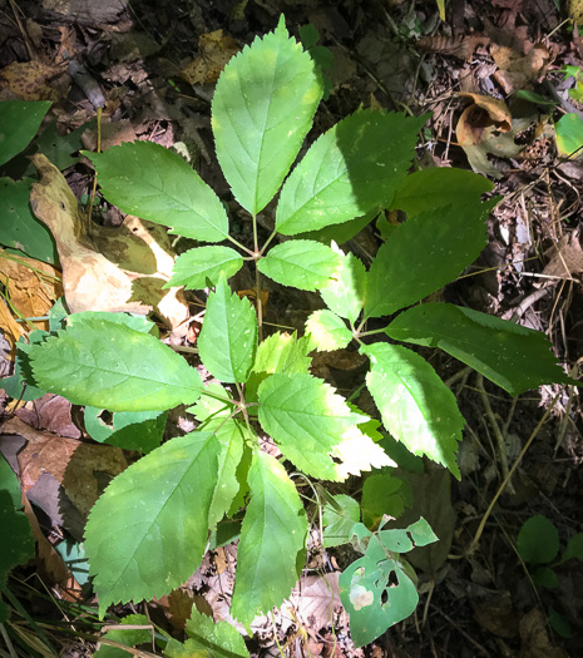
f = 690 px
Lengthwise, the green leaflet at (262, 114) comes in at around 10.2 centimeters.
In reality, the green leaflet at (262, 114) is 5.2 centimeters wide.
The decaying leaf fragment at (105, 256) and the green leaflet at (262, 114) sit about 13.0 centimeters from each other.
